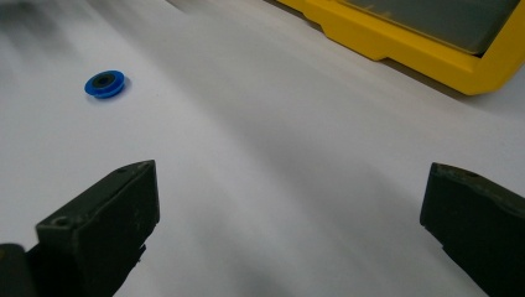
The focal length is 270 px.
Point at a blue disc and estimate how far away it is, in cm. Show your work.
Position in the image: (104, 84)
Edge pixels: (88, 93), (123, 76)
Apparent size = sqrt((123 - 88)^2 + (93 - 76)^2) = 39 px
True size: about 2.8 cm
Depth = focal length * true size / apparent size = 270 * 2.8 / 39 = 19.4 cm
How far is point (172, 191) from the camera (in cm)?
15.0
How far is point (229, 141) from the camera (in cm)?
16.9
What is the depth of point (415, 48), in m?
0.180
